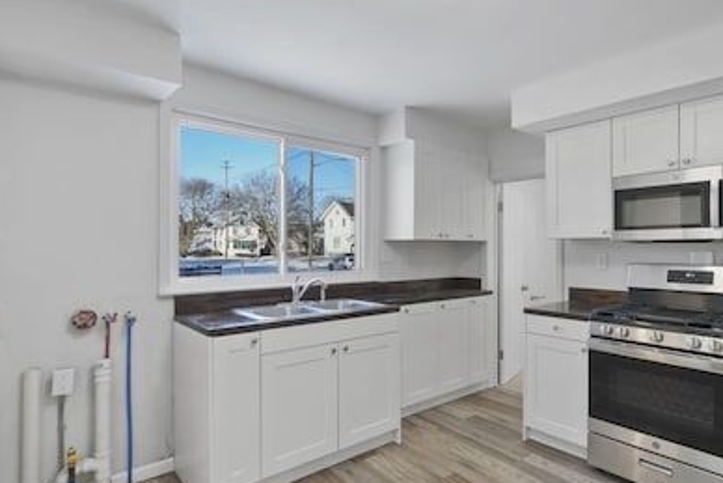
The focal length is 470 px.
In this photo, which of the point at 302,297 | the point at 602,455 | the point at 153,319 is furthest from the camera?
the point at 302,297

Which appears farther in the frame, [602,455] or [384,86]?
[384,86]

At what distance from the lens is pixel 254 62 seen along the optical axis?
305 centimetres

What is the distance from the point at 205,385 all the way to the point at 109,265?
0.93 m

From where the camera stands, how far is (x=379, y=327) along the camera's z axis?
310 cm

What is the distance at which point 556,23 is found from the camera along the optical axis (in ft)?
7.62

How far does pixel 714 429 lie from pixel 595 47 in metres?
2.13

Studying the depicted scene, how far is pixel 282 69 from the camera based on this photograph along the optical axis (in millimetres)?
3150

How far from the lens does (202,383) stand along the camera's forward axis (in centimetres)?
253

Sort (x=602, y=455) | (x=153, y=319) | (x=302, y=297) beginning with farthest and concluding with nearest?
1. (x=302, y=297)
2. (x=153, y=319)
3. (x=602, y=455)

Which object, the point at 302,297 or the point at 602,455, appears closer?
the point at 602,455

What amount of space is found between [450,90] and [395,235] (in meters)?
1.26

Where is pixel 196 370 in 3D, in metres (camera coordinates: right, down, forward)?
(-0.84, 0.69, 2.61)

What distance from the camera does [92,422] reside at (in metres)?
2.74

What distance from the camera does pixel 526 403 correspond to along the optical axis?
3030 millimetres

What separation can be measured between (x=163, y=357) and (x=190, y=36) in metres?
1.82

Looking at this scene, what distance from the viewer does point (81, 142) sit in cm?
281

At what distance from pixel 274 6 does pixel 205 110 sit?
3.50 feet

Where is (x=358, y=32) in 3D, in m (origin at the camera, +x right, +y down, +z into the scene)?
(0.01, -1.10, 2.58)

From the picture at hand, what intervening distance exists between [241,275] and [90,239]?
0.91 m

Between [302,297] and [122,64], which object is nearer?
[122,64]

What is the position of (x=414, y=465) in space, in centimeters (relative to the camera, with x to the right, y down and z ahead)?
(35, 139, 283)

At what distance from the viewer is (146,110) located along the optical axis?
3000mm
